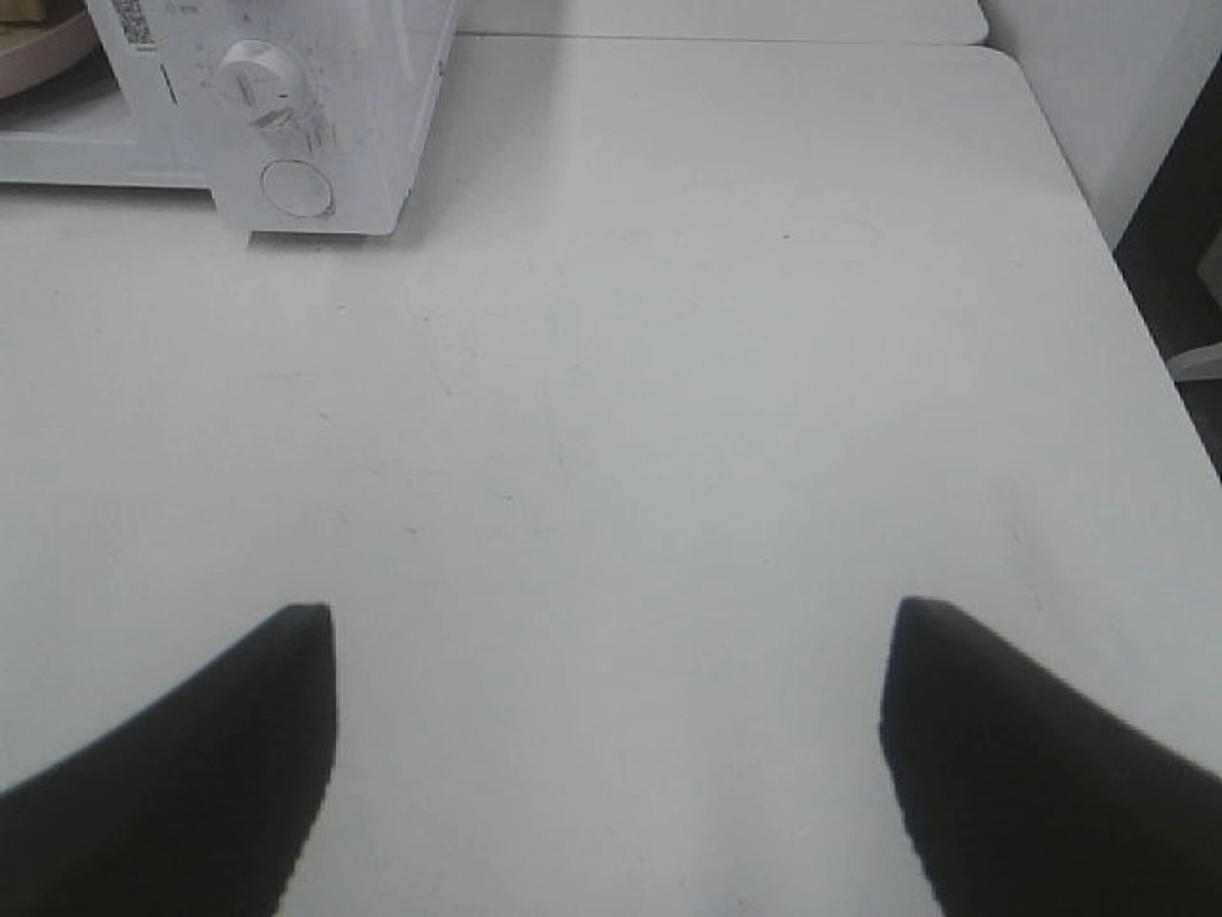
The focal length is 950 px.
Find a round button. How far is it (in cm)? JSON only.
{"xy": [294, 186], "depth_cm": 49.8}
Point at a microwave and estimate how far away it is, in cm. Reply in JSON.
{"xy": [287, 106], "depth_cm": 44.5}
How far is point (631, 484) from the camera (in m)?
0.433
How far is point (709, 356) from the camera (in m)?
0.488
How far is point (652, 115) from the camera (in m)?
0.633
